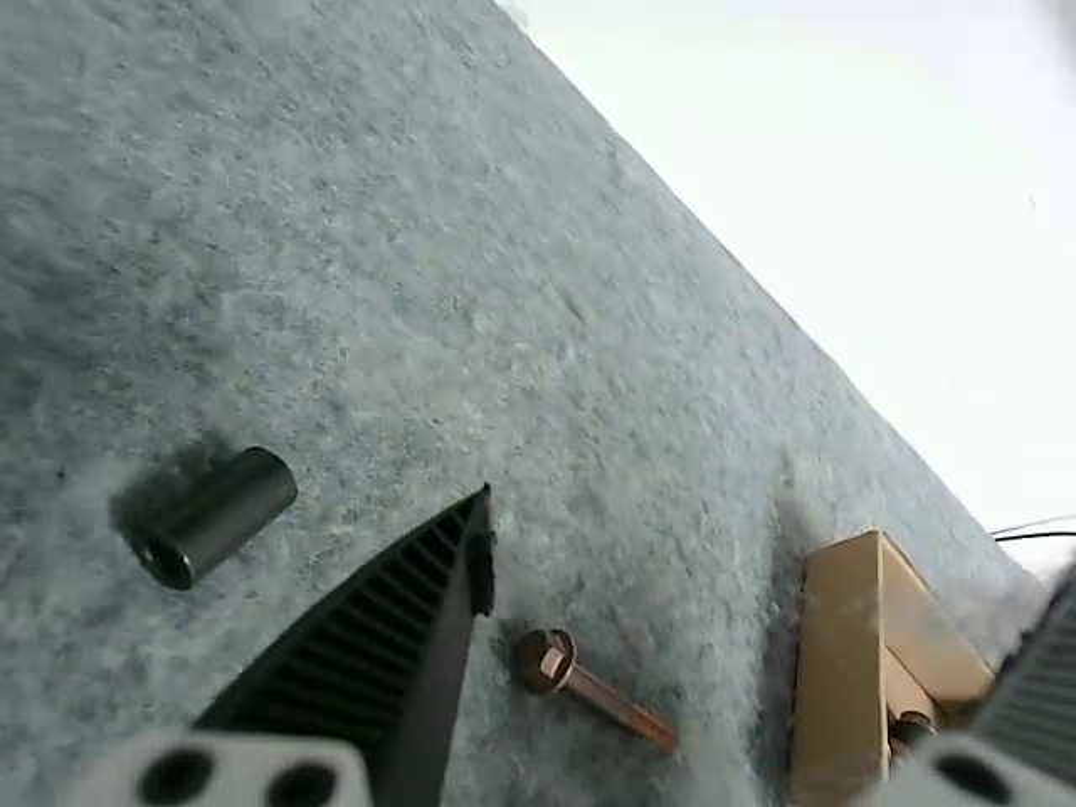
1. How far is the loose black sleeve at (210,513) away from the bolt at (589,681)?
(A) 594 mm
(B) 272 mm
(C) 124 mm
(C)
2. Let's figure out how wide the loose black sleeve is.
18 mm
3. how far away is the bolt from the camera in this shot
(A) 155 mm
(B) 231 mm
(B)
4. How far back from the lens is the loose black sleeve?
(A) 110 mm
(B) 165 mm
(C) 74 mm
(B)
